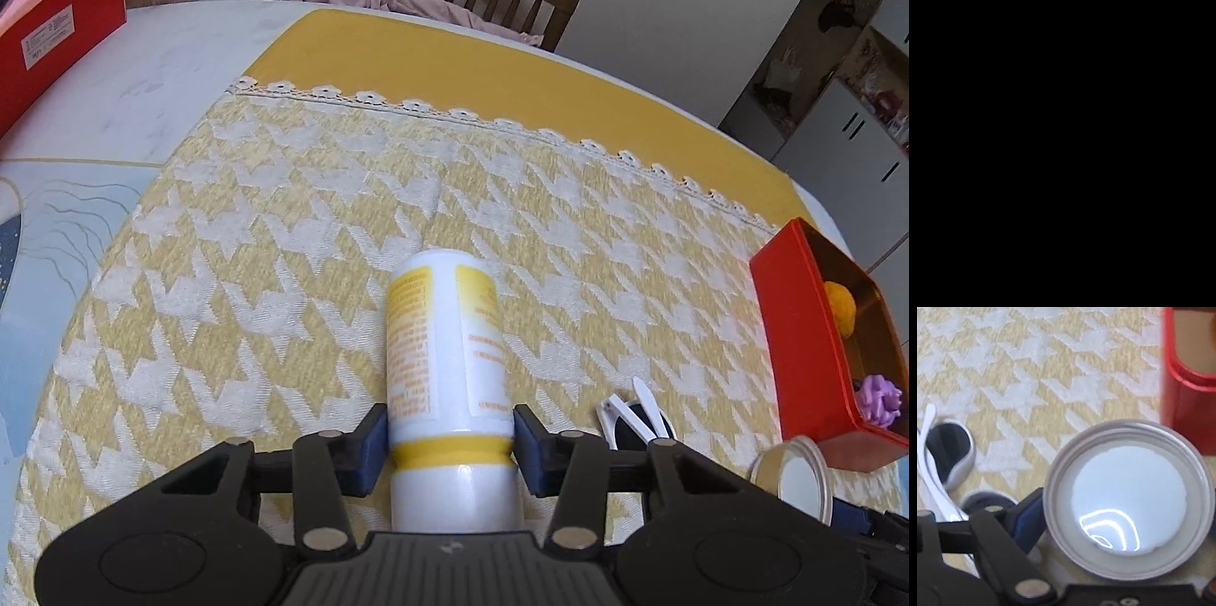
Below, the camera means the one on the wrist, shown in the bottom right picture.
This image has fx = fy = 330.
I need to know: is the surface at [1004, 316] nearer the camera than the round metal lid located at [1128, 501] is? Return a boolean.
false
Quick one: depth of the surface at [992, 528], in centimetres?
8.7 centimetres
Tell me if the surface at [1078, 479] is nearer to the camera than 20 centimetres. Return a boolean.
true
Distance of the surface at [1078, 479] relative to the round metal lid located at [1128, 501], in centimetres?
2.1 centimetres
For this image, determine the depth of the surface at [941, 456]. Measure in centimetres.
19.7 centimetres
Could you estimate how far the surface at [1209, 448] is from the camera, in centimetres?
16.2 centimetres
